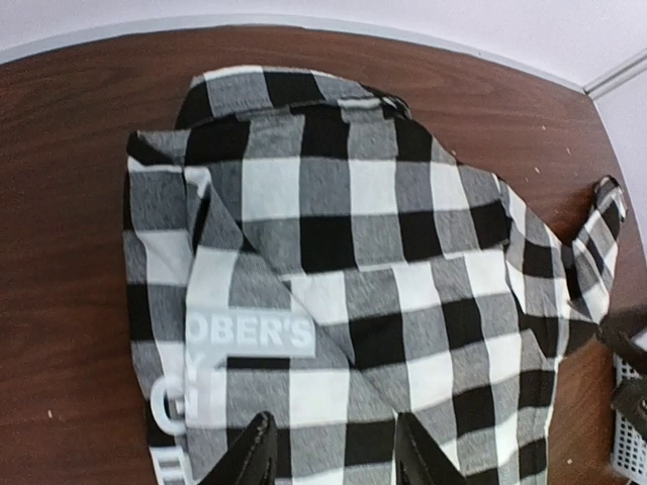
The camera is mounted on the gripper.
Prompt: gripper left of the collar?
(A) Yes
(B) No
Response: (B)

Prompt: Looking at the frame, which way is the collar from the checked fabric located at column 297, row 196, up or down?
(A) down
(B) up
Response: (B)

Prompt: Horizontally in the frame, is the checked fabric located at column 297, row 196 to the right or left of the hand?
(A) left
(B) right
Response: (A)

